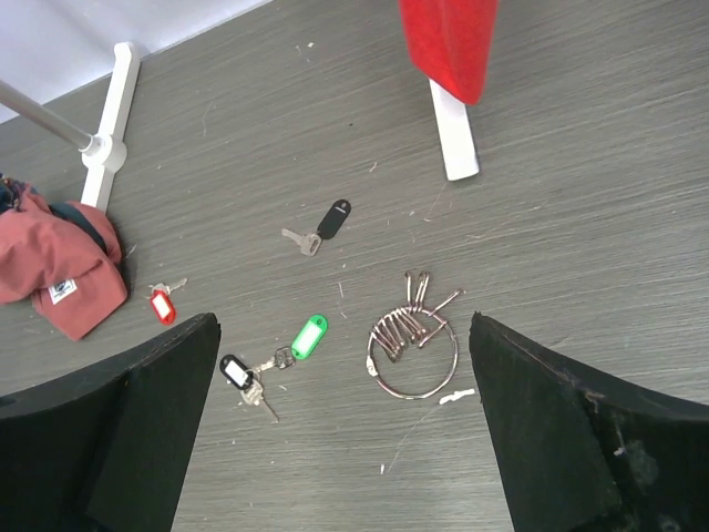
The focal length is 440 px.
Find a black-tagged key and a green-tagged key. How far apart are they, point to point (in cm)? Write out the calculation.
Black-tagged key: pixel (235, 370), depth: about 45.8 cm
Green-tagged key: pixel (310, 336), depth: about 43.7 cm
Difference across the image: about 9.1 cm
Depth difference = 45.8 - 43.7 = 2.1 cm
Total distance = sqrt(difference across the image^2 + depth difference^2) = sqrt(9.1^2 + 2.1^2) = 9.3 cm
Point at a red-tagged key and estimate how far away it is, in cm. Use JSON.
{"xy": [163, 305], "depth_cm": 51.8}
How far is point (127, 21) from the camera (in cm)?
64.0
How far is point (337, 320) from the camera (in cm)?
43.3
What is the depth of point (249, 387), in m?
0.448
